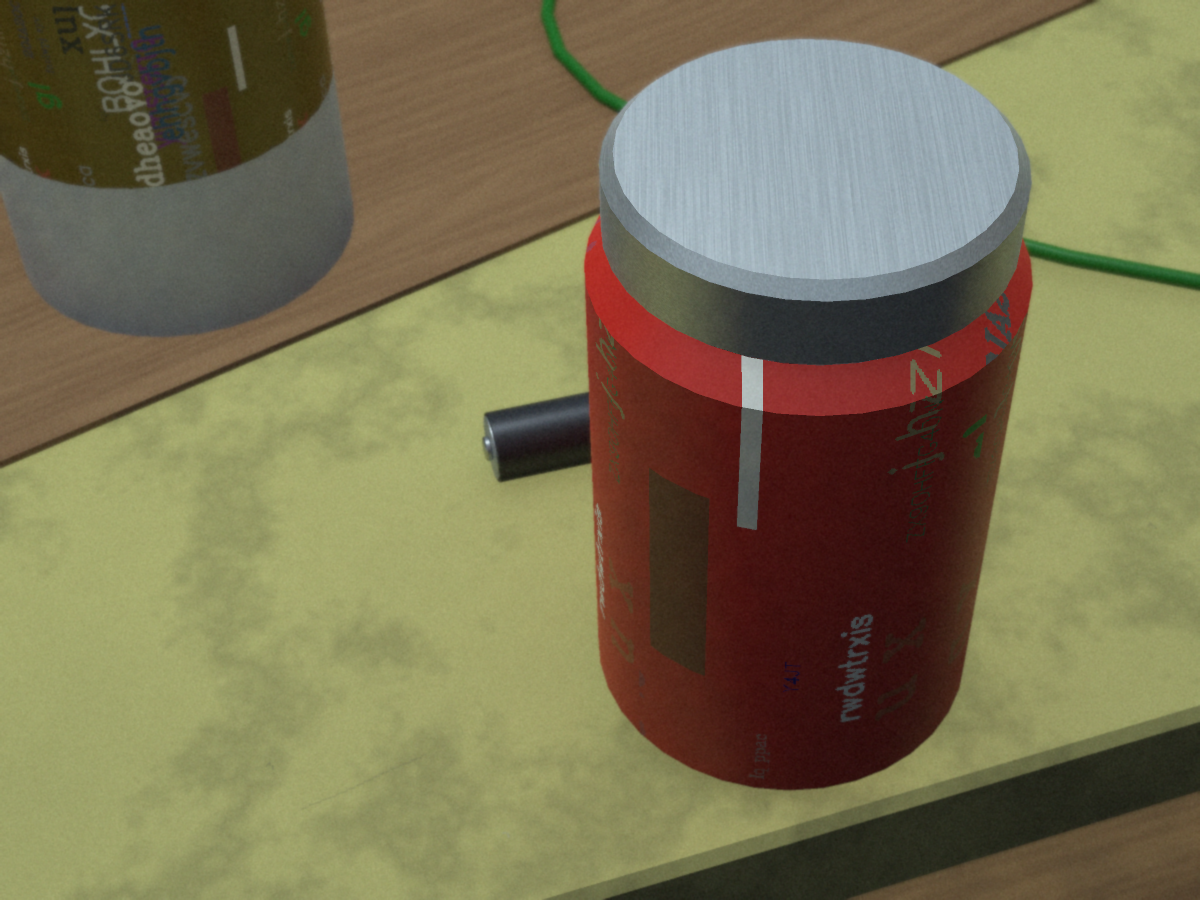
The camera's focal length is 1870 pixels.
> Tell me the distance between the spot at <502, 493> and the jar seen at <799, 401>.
~13.0 cm
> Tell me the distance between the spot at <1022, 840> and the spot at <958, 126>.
~14.2 cm
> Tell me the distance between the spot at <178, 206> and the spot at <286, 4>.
~4.7 cm
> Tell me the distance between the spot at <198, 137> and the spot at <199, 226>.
~2.2 cm
